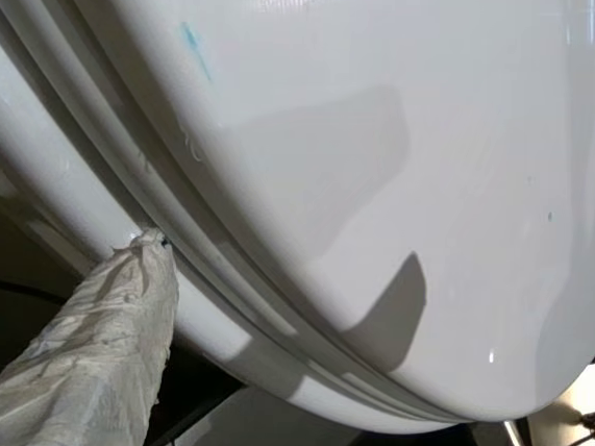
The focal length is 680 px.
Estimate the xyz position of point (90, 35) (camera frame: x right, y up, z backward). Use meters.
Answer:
(-0.034, 0.031, -0.120)

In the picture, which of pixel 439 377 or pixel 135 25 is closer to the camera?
pixel 135 25

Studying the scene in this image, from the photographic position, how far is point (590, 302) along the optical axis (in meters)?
0.249

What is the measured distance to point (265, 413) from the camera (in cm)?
40.1

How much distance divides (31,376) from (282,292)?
64 millimetres

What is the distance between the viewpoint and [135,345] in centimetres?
10.3

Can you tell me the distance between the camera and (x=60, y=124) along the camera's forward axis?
0.135 meters

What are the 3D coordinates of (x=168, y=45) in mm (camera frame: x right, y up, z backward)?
(-20, 28, -114)

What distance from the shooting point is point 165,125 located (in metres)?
0.123

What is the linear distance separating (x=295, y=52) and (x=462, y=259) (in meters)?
0.079

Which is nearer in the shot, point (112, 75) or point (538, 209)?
point (112, 75)

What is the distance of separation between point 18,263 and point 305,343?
0.442 meters

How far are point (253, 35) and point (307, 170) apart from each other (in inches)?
1.07

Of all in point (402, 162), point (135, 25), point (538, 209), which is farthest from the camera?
point (538, 209)

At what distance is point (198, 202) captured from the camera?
0.134 metres

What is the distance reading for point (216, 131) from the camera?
0.397ft

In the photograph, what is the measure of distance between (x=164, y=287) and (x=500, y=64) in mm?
119

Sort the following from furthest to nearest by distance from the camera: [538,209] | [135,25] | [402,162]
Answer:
[538,209]
[402,162]
[135,25]

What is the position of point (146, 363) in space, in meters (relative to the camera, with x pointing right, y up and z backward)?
(-0.023, -0.022, -0.107)

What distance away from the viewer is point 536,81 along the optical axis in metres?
0.205

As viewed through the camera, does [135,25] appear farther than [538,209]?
No

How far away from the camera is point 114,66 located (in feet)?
0.394

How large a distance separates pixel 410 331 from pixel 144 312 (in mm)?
78
